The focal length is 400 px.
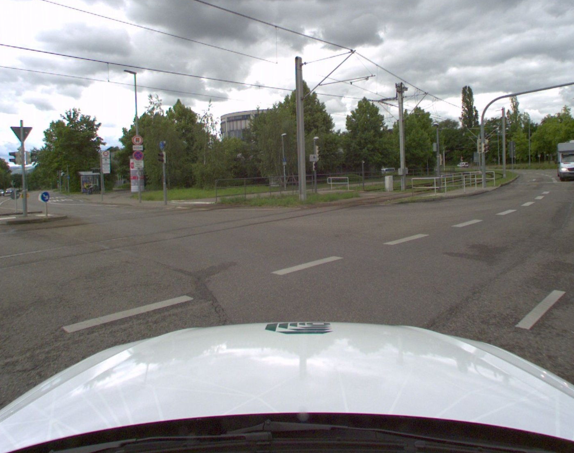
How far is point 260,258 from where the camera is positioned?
7.51 m

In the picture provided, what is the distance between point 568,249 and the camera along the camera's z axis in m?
7.15

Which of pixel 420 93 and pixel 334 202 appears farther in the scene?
pixel 420 93

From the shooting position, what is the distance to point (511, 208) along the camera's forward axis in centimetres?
1368

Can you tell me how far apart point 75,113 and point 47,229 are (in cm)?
4568

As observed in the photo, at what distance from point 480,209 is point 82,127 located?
2075 inches

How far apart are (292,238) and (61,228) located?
905cm

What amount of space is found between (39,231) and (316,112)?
38.5 meters

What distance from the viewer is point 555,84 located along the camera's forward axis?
74.5ft

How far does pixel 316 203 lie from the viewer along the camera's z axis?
19726mm

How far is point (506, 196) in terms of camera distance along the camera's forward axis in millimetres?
18701

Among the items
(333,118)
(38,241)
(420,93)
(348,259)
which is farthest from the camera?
(333,118)

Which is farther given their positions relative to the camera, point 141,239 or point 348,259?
point 141,239

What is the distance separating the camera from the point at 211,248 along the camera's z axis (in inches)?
343

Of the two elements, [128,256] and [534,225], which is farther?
[534,225]

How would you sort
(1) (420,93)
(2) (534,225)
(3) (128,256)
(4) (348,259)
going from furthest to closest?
(1) (420,93), (2) (534,225), (3) (128,256), (4) (348,259)

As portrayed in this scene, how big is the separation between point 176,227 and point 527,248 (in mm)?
9600

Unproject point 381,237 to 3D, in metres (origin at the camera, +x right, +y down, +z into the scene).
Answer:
(2.13, 0.22, 9.07)

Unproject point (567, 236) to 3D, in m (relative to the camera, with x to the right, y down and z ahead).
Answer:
(5.81, 0.18, 8.25)

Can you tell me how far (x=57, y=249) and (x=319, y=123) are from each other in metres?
34.1

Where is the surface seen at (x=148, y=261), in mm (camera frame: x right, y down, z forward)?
(-2610, 625, 7666)

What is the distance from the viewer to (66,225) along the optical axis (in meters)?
14.7

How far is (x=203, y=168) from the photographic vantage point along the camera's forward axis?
35290mm
